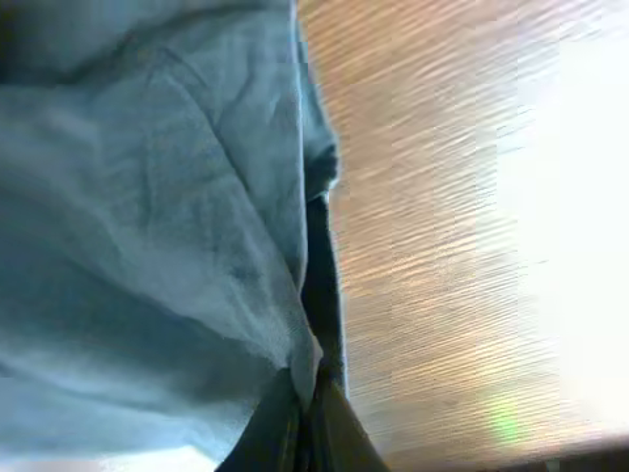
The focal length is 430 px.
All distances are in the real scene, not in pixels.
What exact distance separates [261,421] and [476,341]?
147 mm

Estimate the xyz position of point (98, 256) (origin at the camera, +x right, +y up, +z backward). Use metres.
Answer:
(-0.095, -0.009, -0.184)

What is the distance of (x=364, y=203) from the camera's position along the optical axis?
6.69 inches

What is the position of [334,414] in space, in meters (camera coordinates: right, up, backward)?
(0.003, -0.029, -0.070)

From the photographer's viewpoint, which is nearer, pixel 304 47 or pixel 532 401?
pixel 304 47

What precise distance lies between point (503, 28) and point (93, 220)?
0.17 metres

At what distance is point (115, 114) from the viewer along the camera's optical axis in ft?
0.53

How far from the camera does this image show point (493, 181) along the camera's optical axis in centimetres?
16.0

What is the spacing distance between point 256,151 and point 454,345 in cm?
12.1

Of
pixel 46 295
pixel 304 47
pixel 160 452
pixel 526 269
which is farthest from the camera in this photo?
pixel 160 452

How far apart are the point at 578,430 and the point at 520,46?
0.18 m

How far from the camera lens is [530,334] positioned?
185mm

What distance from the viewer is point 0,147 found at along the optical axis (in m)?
0.17

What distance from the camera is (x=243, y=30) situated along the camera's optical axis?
147 millimetres

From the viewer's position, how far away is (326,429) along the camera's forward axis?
2.54 inches

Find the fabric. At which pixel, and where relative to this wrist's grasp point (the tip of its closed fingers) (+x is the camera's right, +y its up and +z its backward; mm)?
(98, 209), offset (-88, 46, -80)

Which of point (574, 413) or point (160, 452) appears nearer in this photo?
point (574, 413)

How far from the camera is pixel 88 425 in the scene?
22.8 centimetres
